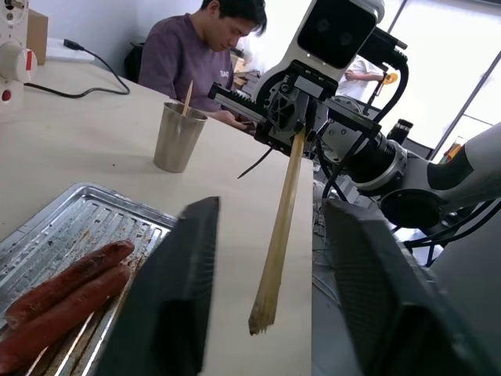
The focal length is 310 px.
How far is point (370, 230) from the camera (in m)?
0.074
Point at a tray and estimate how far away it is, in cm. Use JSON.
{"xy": [91, 215], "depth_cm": 27.7}
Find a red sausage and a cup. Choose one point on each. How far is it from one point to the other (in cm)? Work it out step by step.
Red sausage: at (37, 301), depth ~ 18.3 cm
Cup: at (180, 131), depth ~ 42.5 cm
Gap across the image ~ 15.1 cm
Depth gap = 42.5 - 18.3 = 24.2 cm
Distance = sqrt(gap across the image**2 + depth gap**2) = sqrt(15.1**2 + 24.2**2) = 28.5 cm
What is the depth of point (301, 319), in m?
0.280
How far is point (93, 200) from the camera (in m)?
0.298
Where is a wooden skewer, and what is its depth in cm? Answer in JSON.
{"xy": [263, 312], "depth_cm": 8.2}
